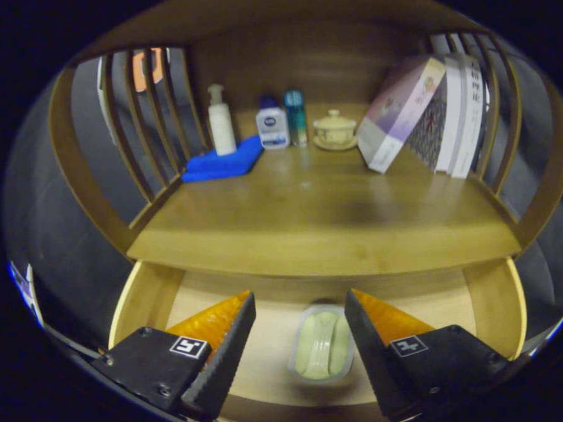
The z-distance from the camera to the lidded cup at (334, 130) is 0.32 m.
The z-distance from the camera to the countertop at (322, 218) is 0.22 m.
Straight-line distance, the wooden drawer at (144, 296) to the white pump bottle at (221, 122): 0.39 m.
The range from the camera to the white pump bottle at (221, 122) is 0.37 m.
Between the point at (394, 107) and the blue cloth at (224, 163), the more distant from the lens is the blue cloth at (224, 163).
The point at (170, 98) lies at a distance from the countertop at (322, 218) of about 0.37 m.
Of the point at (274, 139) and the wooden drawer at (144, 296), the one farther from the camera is the point at (274, 139).
